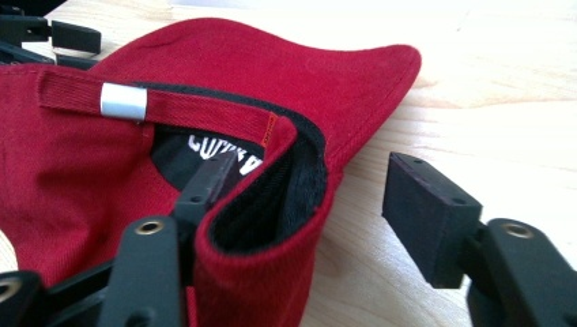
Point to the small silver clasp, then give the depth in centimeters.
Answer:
[123, 101], 16cm
